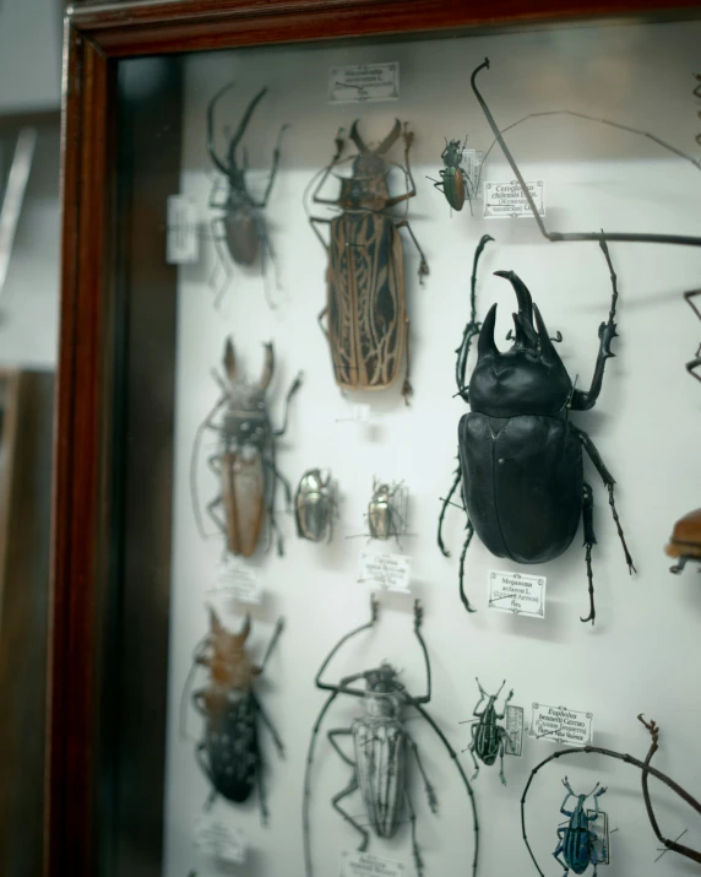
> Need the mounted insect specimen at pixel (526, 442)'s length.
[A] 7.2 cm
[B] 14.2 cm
B
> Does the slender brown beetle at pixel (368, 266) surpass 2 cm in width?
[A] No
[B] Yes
B
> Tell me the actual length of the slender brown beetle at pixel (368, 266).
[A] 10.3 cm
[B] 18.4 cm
A
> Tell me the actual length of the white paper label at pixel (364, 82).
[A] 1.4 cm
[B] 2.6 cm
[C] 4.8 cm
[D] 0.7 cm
B
